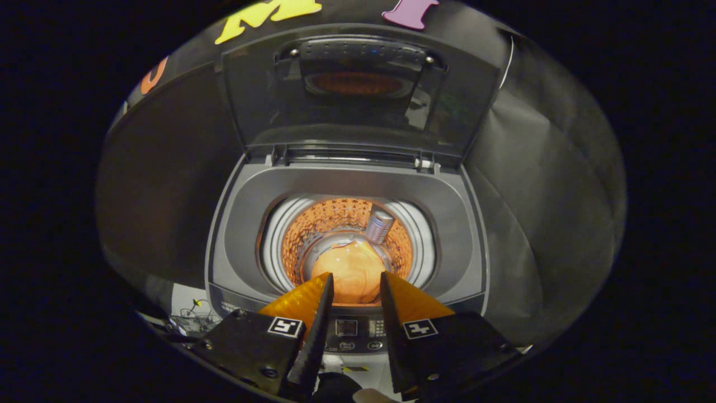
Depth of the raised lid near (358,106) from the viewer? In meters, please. 0.190
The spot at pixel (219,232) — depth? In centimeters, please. 17.2
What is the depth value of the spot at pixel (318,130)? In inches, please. 8.5
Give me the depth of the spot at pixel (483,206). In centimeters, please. 57.5
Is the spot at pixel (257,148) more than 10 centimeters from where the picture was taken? Yep.
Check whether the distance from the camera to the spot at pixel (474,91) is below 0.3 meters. Yep.
